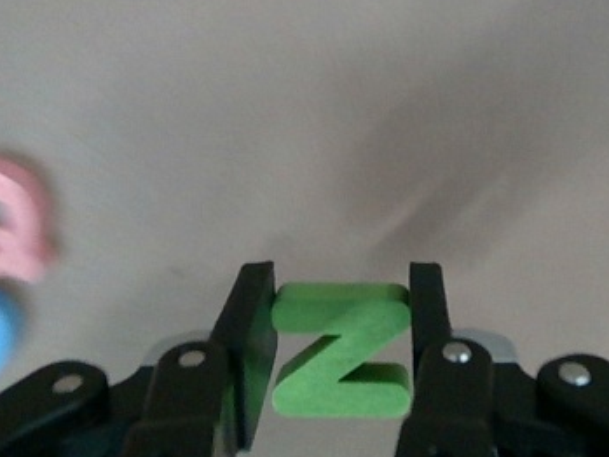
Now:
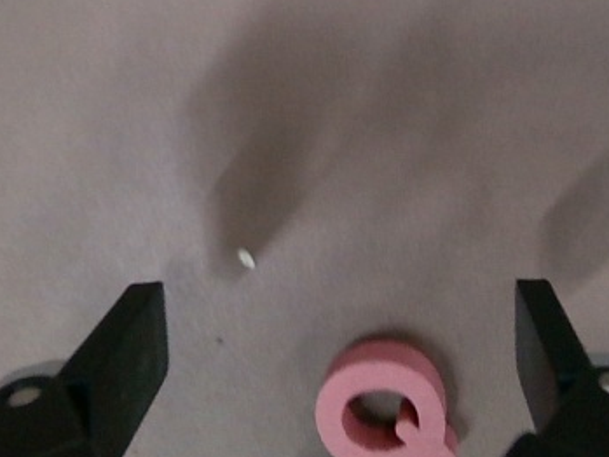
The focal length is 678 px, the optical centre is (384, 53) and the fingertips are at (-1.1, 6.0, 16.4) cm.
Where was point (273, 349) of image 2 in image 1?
out of view
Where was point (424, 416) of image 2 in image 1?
[19, 225]
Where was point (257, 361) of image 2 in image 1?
out of view
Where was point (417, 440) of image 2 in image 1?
[8, 244]
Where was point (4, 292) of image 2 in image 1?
out of view
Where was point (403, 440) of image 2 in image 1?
out of view
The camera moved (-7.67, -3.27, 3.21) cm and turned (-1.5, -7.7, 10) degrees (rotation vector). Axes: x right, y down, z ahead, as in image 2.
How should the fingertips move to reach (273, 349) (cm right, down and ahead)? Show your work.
Same point in image 1: out of view, so can't triangulate
Estimated depth ≈ 17.3 cm
Right of the camera = (x − centre x) × depth / focal length = (273 − 384) × 17.3 / 678 = -2.8 cm
Down from the camera = (y − centre y) × depth / focal length = (349 − 53) × 17.3 / 678 = 7.6 cm
From the fingertips = (right, down, depth) − fingertips = (-2.8, 7.6, 17.3) − (-1.1, 6.0, 16.4) = (-1.7, 1.6, 0.9) cm
Between the fingers? maybe
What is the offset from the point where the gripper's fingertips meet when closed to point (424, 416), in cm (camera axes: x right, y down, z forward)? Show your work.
Same point in image 1: (19, 225)
Lens distortion: small
Corrected for the turn = (19, 225) rotated by (1.5, 7.7, -10) degrees = (162, 246)
Shift in x = 162 − 424 = -262 px
Pixels from centre = 162 − 384 = -222 px
Depth = (focal length × move right − pixels from centre × move ahead) / shift = (678 × (-7.67) − (-222) × 3.21) / (-262) = (-5200.26 − (-712.62)) / (-262) = -4487.64 / (-262) = 17.1 cm
Right of the camera = (x − centre x) × depth / focal length = (424 − 384) × 17.1 / 678 = 1.0 cm
Down from the camera = (y − centre y) × depth / focal length = (416 − 53) × 17.1 / 678 = 9.2 cm
From the fingertips = (right, down, depth) − fingertips = (1.0, 9.2, 17.1) − (-1.1, 6.0, 16.4) = (2.1, 3.2, 0.7) cm
Between the fingers? no
